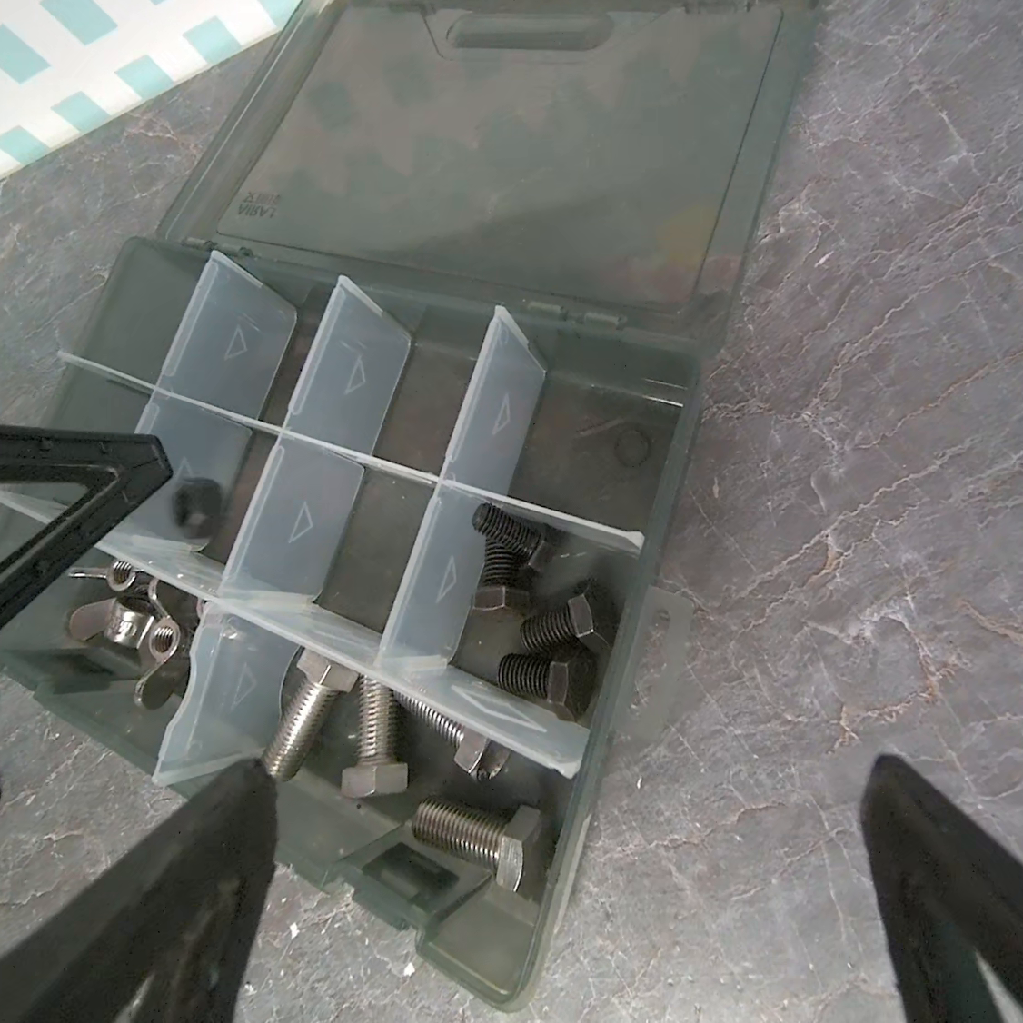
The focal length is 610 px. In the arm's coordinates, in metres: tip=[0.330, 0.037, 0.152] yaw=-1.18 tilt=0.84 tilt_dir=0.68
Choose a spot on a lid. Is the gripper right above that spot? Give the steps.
Lid: pixel (501, 131)
Going straight down, the gripper lands at: (677, 730)
Gap right in the picture ≈ -0.073 m
Gap up in the picture ≈ 0.268 m
Picture right, in the arm's axes = (cos(yaw), sin(yaw)) = (cos(-1.18), sin(-1.18)) = (0.381, -0.925)
Picture up, in the arm's axes = (-sin(yaw), cos(yaw)) = (0.925, 0.381)
Move = gap right · picture right + gap up · picture up = -0.073 · (0.381, -0.925) + 0.268 · (0.925, 0.381) = (0.220, 0.170) m
Target = tip + move = (0.330, 0.037) + (0.220, 0.170) = (0.550, 0.207) m
Distance to move = √(0.220² + 0.170²) = 0.278 m
Lined up (within 0.02 m)? 0.278 ≥ 0.02, so no
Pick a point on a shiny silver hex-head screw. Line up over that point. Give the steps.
Shiny silver hex-head screw: pixel (320, 695)
Going straight down, the gripper lands at: (677, 730)
Gap right in the picture ≈ -0.139 m
Gap up in the picture ≈ 0.011 m
Picture right, in the arm's axes = (cos(yaw), sin(yaw)) = (cos(-1.18), sin(-1.18)) = (0.381, -0.925)
Picture up, in the arm's axes = (-sin(yaw), cos(yaw)) = (0.925, 0.381)
Move = gap right · picture right + gap up · picture up = -0.139 · (0.381, -0.925) + 0.011 · (0.925, 0.381) = (-0.043, 0.133) m
Target = tip + move = (0.330, 0.037) + (-0.043, 0.133) = (0.287, 0.170) m
Distance to move = √((-0.043)² + 0.133²) = 0.140 m
Already lined up (within 0.02 m)? 0.140 ≥ 0.02, so no
